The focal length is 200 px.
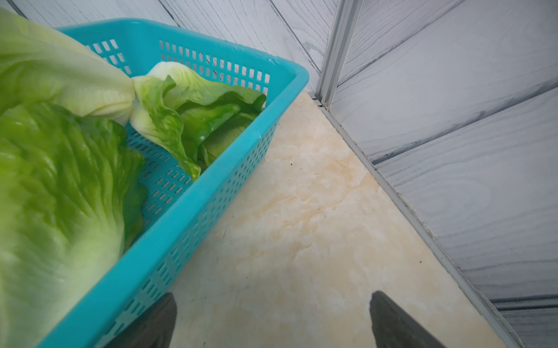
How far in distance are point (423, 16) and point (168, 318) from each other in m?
0.382

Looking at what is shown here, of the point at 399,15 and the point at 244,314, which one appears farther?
the point at 399,15

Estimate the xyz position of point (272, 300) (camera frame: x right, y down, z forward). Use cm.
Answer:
(-0.2, 8.8, 15.8)

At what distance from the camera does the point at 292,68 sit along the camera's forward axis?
8.01 inches

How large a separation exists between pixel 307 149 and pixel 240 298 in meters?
0.201

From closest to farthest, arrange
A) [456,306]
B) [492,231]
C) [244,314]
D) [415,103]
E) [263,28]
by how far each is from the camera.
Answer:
[244,314]
[456,306]
[492,231]
[415,103]
[263,28]

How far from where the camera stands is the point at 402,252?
0.198 metres

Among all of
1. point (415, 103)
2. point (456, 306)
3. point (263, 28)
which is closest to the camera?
point (456, 306)

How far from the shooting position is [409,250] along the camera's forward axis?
0.201m

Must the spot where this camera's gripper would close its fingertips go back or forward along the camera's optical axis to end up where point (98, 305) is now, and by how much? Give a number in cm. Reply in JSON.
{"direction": "back", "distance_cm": 2.5}

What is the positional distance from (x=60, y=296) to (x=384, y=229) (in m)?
0.256

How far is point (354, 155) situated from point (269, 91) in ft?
0.517

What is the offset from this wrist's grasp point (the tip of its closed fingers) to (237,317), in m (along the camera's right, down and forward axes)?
(-0.029, 0.044, 0.053)

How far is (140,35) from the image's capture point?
0.246 m

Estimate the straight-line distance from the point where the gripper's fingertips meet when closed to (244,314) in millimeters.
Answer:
74

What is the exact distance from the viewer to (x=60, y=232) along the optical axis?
104 millimetres

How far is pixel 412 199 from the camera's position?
0.274 metres

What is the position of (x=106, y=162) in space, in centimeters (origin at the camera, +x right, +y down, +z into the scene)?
(-11.6, -1.4, 13.4)

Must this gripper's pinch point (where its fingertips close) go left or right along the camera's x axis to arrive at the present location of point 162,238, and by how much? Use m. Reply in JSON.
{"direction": "left", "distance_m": 0.051}

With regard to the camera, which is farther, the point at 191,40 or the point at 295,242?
the point at 191,40

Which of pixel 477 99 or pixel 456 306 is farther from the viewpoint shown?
pixel 477 99

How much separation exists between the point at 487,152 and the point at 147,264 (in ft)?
1.007

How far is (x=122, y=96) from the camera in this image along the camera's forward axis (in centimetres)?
19.1

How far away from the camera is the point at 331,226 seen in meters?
0.208

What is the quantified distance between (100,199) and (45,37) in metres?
0.136

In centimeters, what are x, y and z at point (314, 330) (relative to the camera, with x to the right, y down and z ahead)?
(3.0, 10.5, 14.9)

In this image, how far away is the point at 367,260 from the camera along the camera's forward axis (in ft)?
0.618
